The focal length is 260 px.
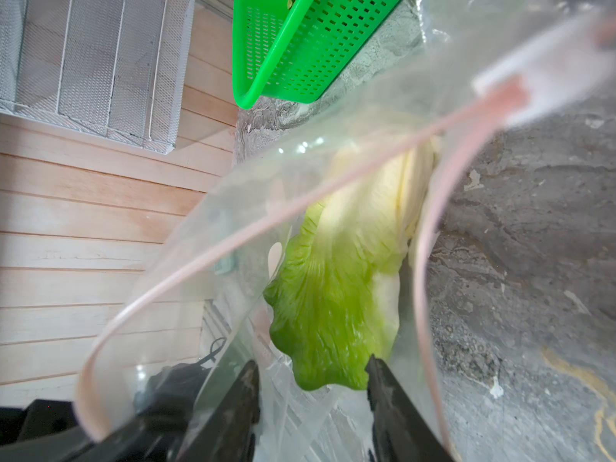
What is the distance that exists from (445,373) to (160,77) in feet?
2.276

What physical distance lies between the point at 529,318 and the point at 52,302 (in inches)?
30.16

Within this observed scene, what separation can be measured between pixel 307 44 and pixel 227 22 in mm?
561

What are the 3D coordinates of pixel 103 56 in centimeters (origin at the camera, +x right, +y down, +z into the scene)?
(-40.9, -32.6, 52.7)

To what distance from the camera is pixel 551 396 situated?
135mm

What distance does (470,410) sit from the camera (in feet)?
0.548

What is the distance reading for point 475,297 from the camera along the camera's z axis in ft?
0.557

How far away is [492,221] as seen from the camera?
0.165 meters

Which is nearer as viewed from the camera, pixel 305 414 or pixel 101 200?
pixel 305 414

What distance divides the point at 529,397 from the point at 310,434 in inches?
9.41

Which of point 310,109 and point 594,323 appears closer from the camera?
point 594,323

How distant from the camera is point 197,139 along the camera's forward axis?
66.6cm

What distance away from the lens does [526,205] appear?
0.495ft

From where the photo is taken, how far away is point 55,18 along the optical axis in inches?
19.20

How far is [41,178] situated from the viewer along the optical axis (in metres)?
0.524

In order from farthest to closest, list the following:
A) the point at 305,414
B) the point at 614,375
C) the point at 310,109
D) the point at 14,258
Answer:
the point at 14,258 > the point at 310,109 > the point at 305,414 > the point at 614,375

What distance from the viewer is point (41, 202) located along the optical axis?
52.6 centimetres

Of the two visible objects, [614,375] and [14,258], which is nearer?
[614,375]

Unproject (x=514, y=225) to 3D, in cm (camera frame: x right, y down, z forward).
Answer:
(12.8, -0.3, 15.5)

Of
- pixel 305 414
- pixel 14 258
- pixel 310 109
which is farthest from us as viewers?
pixel 14 258

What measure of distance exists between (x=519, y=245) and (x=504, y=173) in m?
0.044

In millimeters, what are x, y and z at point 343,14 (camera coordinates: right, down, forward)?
(34, -192, 243)
